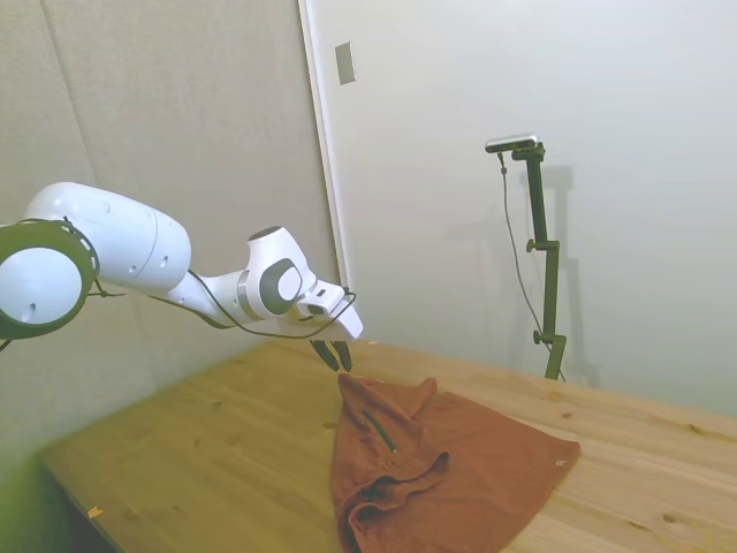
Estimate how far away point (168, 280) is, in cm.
60.6
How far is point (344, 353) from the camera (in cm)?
95.5
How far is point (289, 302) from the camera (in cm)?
78.4
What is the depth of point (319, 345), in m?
0.96
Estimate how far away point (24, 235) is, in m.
0.41
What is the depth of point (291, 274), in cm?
79.8
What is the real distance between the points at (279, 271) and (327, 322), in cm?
16.9
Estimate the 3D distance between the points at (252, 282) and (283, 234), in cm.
11.9
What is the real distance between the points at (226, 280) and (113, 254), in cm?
27.7
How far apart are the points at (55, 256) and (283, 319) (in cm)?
56.0
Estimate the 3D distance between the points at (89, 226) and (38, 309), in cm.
12.5
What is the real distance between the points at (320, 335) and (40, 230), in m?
0.57
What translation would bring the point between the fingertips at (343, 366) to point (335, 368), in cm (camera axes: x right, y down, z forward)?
-1.7, 0.3, 0.0
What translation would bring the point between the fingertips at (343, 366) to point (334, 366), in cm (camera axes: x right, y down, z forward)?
-2.0, 0.0, -0.2
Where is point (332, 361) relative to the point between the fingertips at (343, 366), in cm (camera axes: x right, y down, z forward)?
-2.4, -1.4, -0.7
